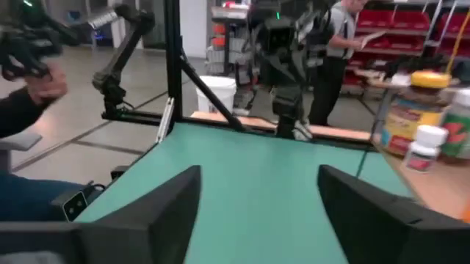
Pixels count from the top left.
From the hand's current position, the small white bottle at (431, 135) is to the right.
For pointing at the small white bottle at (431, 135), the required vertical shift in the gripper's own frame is down.
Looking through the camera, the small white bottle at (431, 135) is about 335 mm away.
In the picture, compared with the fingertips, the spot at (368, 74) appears higher.
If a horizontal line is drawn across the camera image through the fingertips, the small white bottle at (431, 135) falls above it.
